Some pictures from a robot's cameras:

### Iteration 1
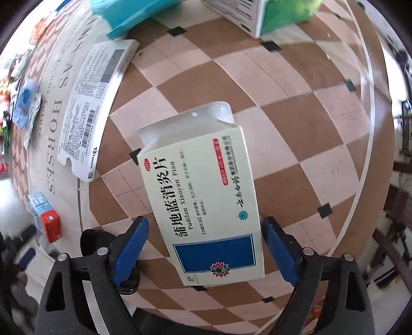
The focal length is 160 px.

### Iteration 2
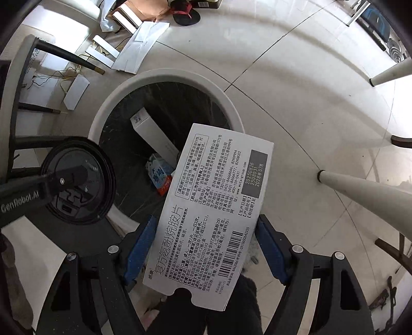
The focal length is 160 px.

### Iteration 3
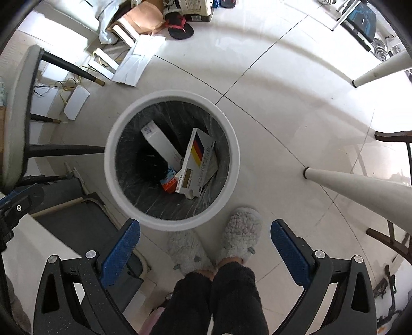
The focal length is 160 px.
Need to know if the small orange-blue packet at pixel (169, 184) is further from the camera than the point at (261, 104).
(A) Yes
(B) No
B
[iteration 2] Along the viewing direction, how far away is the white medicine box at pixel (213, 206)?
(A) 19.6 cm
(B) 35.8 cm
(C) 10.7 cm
C
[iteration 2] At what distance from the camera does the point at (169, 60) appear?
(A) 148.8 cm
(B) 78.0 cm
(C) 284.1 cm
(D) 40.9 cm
D
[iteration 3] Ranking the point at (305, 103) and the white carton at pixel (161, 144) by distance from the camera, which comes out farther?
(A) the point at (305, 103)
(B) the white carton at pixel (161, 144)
A
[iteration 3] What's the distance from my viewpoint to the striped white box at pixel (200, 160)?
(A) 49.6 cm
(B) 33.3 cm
B
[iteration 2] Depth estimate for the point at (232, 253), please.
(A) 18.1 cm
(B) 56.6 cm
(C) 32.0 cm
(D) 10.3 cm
D
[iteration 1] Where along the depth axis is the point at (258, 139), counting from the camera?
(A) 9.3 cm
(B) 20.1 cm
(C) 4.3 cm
A
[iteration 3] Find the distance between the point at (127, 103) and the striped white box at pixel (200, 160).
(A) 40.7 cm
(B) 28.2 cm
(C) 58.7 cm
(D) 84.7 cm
A
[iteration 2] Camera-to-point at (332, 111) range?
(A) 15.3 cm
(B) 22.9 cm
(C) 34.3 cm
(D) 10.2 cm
C
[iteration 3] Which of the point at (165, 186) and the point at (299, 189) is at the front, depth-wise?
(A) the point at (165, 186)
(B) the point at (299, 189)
A
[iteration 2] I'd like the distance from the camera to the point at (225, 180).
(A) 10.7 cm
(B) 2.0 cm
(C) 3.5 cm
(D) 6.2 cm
A
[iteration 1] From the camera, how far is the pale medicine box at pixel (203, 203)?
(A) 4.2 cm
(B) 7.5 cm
B
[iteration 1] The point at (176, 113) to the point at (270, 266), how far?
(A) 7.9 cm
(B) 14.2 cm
B
